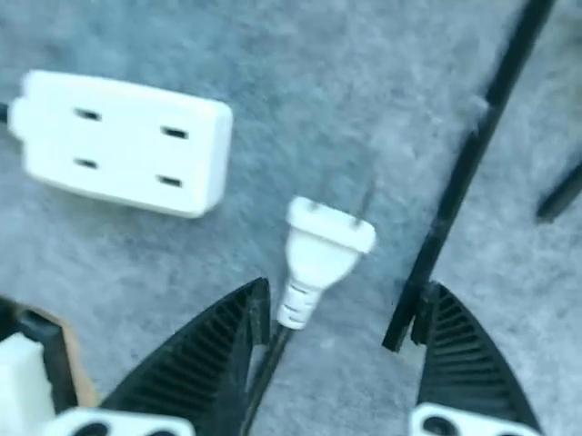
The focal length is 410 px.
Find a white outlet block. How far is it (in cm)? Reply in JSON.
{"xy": [146, 147], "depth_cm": 10.0}
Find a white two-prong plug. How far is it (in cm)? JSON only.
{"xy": [328, 241], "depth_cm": 11.3}
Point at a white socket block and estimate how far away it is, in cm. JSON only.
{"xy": [27, 408], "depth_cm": 13.4}
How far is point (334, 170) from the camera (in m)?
0.115
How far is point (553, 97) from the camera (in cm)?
10.4
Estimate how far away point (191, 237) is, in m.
0.126
